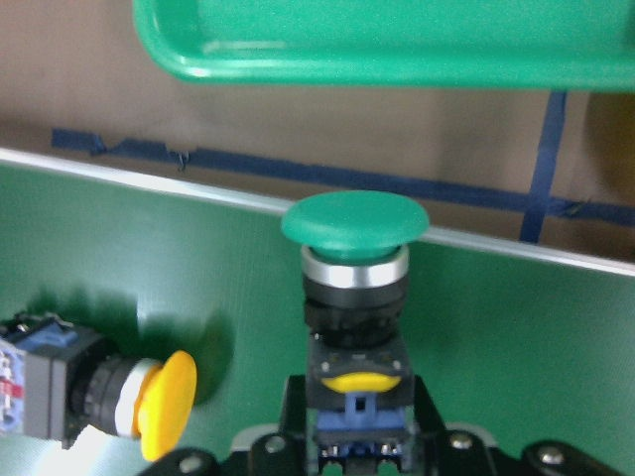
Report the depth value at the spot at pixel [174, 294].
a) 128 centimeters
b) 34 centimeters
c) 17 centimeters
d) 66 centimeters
c

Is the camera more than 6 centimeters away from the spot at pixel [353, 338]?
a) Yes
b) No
a

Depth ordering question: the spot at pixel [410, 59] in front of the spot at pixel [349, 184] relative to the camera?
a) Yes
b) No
a

